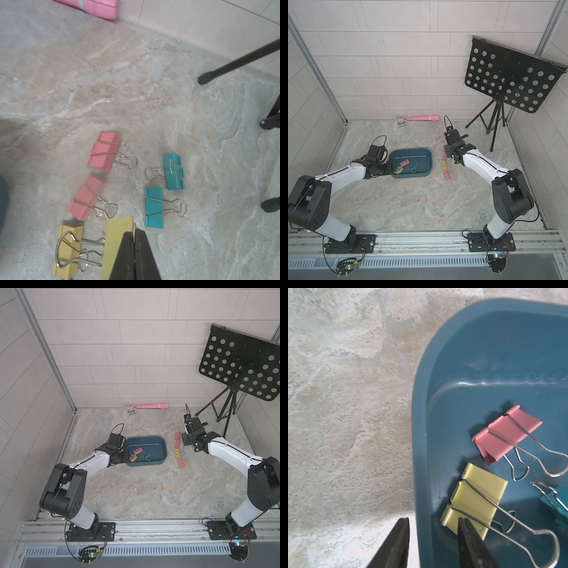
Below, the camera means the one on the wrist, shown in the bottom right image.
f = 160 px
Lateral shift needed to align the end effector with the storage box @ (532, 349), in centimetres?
right: 6.5 centimetres
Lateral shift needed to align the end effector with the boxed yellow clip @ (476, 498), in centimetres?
right: 2.9 centimetres
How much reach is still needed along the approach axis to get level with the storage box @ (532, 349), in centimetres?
5.6 centimetres
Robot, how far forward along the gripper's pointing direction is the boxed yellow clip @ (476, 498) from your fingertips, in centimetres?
2.0 centimetres
